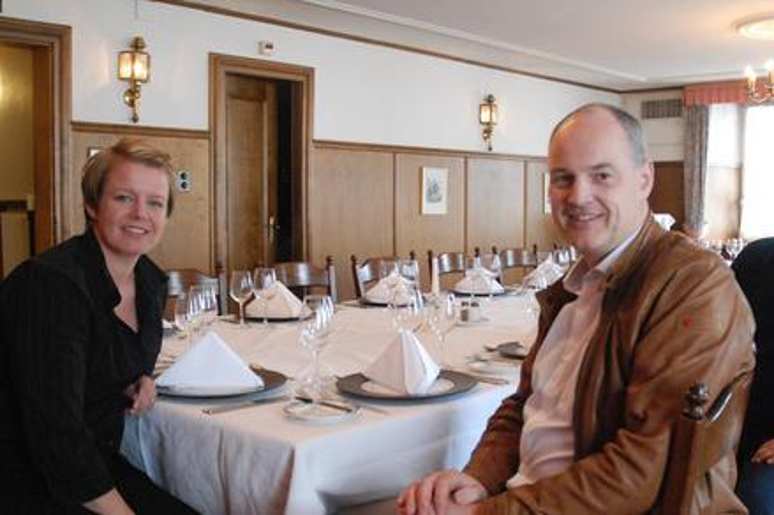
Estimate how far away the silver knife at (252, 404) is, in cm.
226.7
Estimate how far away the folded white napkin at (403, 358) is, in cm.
238.3
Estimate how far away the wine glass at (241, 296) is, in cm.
342.8
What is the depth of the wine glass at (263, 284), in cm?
393.2
